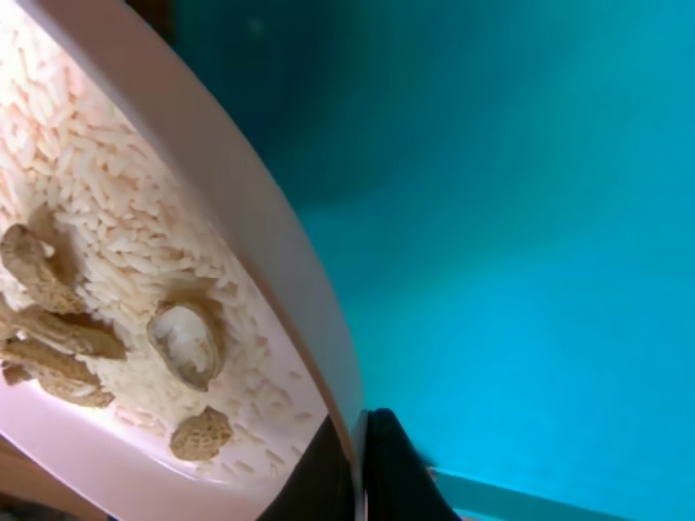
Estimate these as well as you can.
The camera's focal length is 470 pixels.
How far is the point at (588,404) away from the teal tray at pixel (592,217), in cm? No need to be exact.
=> Approximately 10 cm
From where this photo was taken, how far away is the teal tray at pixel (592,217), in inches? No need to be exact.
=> Approximately 7 in
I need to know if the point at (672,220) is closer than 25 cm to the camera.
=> Yes
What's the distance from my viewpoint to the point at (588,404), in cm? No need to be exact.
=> Approximately 23 cm
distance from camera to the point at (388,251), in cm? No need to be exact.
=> Approximately 21 cm
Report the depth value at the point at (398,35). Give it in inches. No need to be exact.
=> Approximately 6 in
